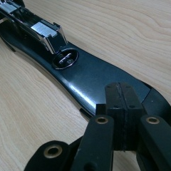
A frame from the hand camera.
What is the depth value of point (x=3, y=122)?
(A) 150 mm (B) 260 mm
A

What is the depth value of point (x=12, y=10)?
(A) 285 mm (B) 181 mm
B

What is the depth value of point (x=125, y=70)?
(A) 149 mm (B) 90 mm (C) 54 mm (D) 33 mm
A

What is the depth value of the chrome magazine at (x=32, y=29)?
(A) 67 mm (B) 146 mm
B

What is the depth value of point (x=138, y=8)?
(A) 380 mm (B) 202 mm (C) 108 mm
B

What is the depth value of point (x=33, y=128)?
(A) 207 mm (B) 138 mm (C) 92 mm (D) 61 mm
B

